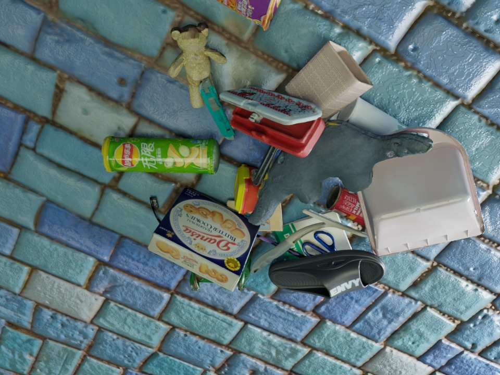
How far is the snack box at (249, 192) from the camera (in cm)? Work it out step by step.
Edges: (252, 166), (242, 214)
Physical size ≈ 9.7 cm
Apparent size = √((252 - 242)² + (214 - 166)²) = 49 px
Focal length ≈ 480 px
Distance = focal length × physical size / apparent size = 480 × 9.7 / 49 = 95.0 cm
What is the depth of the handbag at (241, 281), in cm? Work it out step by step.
Edges: (191, 288), (250, 271)
Physical size ≈ 13.5 cm
Apparent size = √((250 - 191)² + (288 - 271)²) = 61 px
Distance = focal length × physical size / apparent size = 480 × 13.5 / 61 = 106.2 cm
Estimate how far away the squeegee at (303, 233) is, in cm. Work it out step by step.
Edges: (250, 270), (366, 233)
Physical size ≈ 25.4 cm
Apparent size = √((366 - 250)² + (270 - 233)²) = 122 px
Distance = focal length × physical size / apparent size = 480 × 25.4 / 122 = 99.9 cm
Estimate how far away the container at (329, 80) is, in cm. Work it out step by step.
Edges: (344, 47), (296, 97)
Physical size ≈ 11.9 cm
Apparent size = √((344 - 296)² + (97 - 47)²) = 69 px
Distance = focal length × physical size / apparent size = 480 × 11.9 / 69 = 82.8 cm
